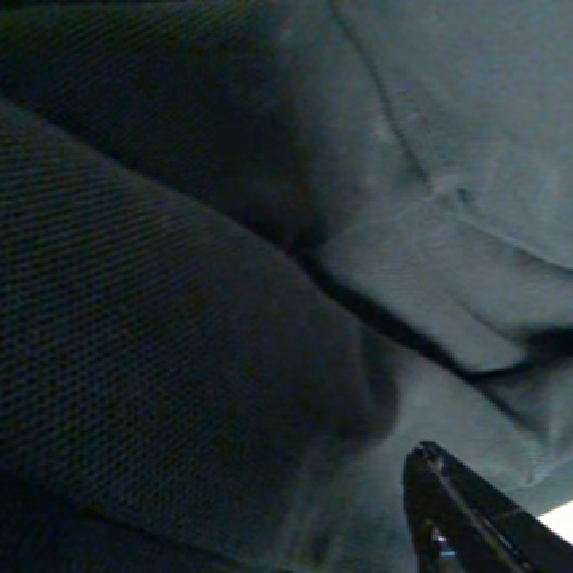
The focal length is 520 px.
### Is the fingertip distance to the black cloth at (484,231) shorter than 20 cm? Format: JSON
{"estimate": true}

